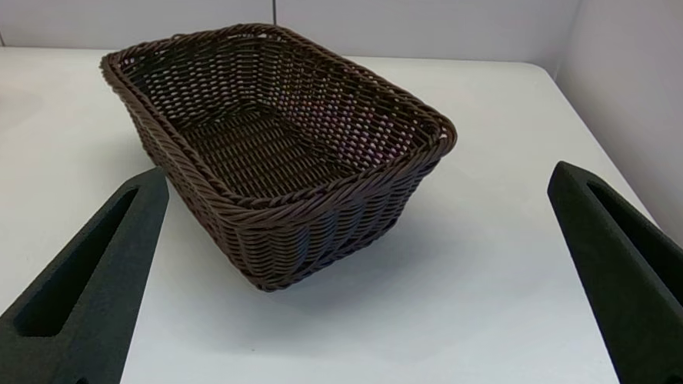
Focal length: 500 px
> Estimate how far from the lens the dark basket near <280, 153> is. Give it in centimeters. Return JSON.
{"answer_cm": 48.3}
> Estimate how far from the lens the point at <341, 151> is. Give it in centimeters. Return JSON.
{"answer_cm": 46.8}
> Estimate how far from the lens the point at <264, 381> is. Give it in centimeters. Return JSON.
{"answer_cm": 29.7}
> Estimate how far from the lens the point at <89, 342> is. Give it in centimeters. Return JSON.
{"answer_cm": 7.7}
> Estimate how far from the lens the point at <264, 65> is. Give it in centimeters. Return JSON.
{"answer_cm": 53.2}
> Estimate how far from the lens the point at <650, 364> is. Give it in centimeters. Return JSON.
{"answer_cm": 8.6}
